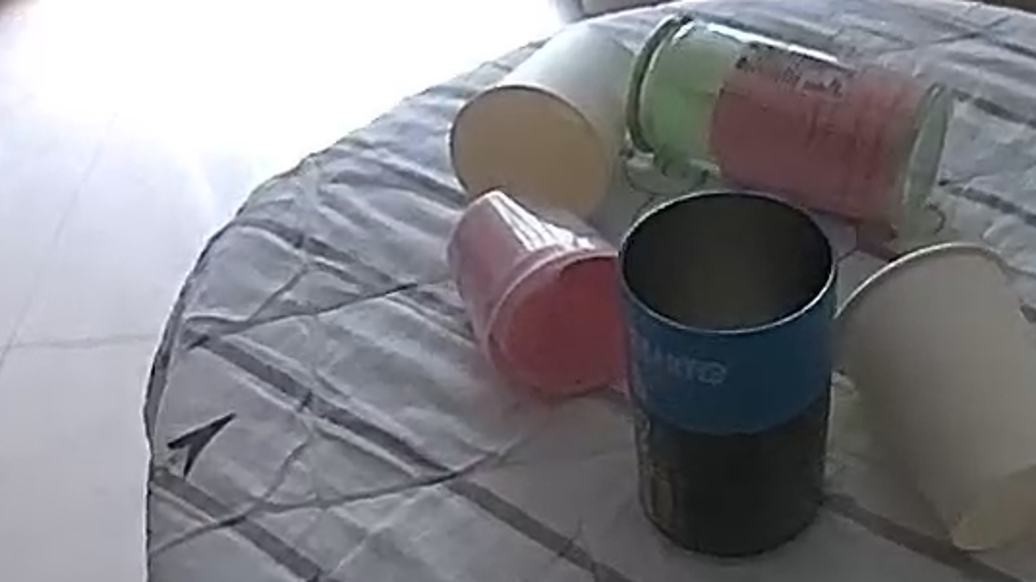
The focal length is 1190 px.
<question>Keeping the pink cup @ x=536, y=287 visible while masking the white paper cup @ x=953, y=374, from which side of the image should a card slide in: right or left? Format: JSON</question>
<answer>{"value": "right"}</answer>
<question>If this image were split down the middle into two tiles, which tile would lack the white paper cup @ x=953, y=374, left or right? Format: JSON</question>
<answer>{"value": "left"}</answer>
